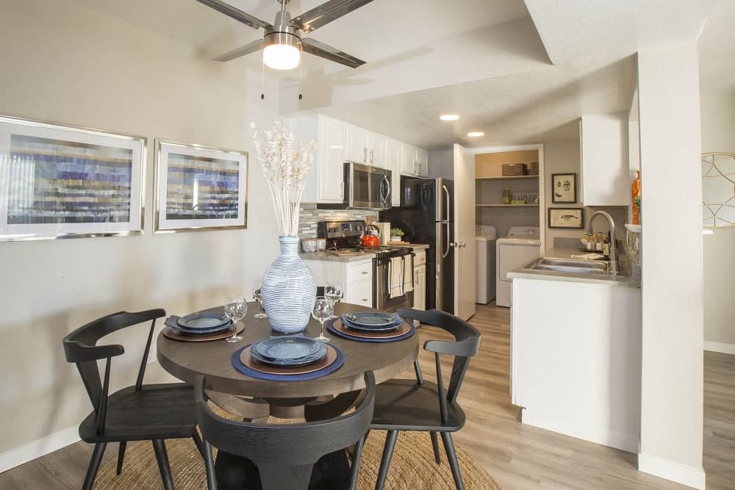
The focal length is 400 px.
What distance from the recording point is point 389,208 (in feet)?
14.8

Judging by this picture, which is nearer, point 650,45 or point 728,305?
point 650,45

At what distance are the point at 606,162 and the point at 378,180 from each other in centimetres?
205

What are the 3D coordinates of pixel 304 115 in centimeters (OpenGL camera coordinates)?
(-54, 112, -350)

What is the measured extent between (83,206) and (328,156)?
191 cm

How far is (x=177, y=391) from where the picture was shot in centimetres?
177

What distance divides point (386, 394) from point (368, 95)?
2.13 metres

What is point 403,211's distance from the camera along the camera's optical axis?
192 inches

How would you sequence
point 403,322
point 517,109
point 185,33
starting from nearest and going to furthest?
point 403,322 → point 185,33 → point 517,109

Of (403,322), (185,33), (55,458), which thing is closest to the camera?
(403,322)

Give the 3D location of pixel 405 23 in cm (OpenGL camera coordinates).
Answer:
(23, 133, -242)

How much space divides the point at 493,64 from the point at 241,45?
66.9 inches

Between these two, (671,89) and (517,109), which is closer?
(671,89)

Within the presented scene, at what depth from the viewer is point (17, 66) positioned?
6.66ft

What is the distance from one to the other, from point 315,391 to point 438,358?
612mm

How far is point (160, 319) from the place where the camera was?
2756 millimetres

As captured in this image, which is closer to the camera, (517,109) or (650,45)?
(650,45)

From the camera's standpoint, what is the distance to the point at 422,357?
357 centimetres

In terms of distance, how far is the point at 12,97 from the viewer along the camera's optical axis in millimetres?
2018

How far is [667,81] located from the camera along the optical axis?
6.43 feet

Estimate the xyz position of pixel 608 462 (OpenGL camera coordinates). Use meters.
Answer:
(1.24, -1.12, -2.08)

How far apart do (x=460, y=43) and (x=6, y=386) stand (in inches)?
125

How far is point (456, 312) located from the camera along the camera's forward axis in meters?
4.64
